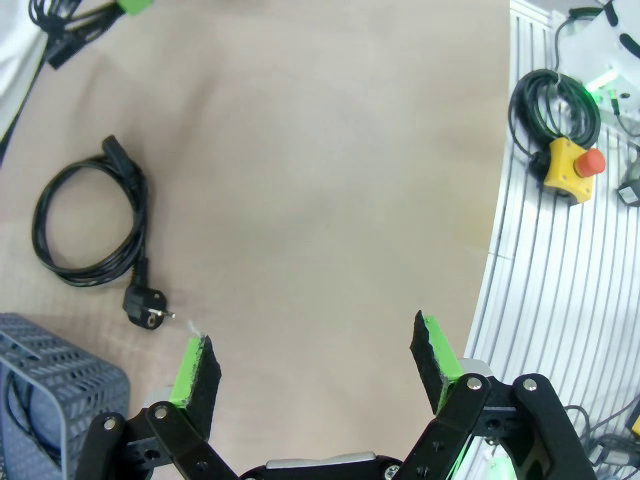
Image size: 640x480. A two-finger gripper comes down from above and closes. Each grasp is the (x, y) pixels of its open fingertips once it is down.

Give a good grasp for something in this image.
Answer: [[83, 297], [88, 256]]

